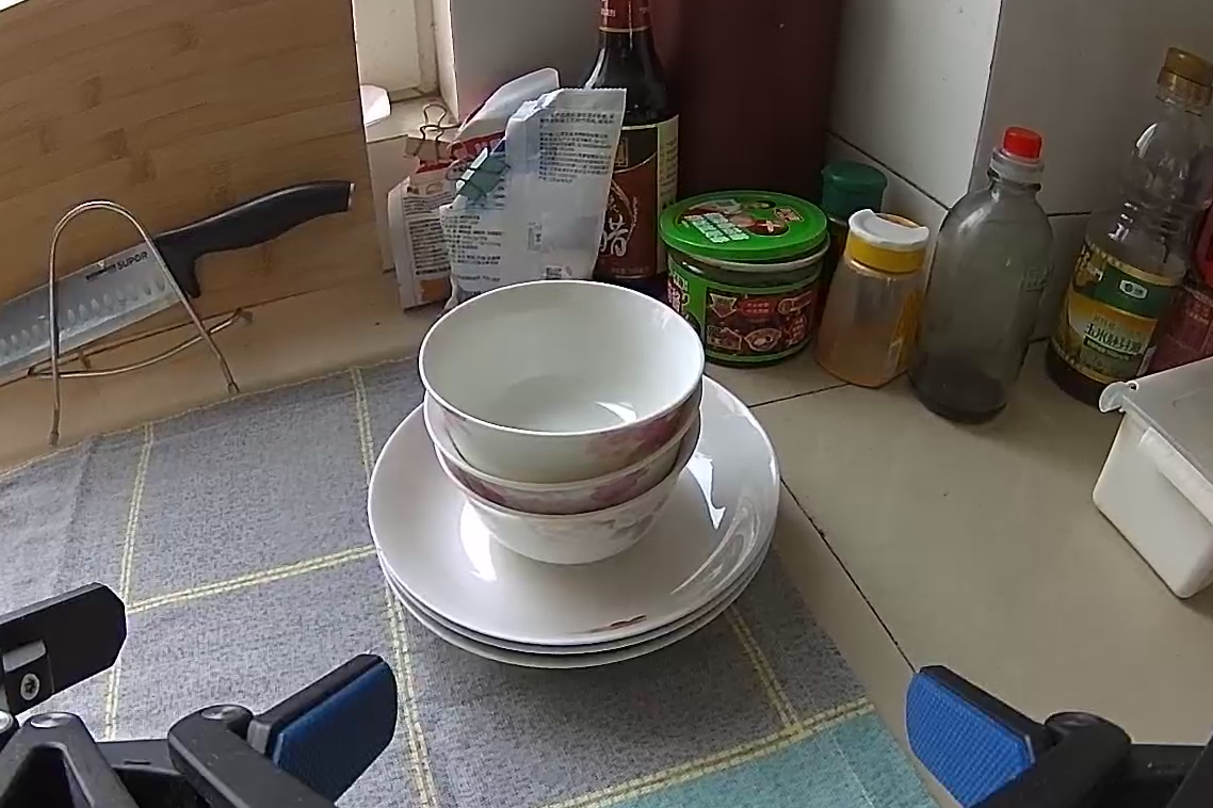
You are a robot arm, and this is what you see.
How wide must the gripper open to fit around the white glazed bowl at column 548, row 381? A rough figure will do.
4 inches
What's the z-distance of the cutting board at column 187, row 82 from the camera? A rough figure will do.
15 inches
Estimate the camera's range to the knife at column 122, row 289. A rough figure will do.
16 inches
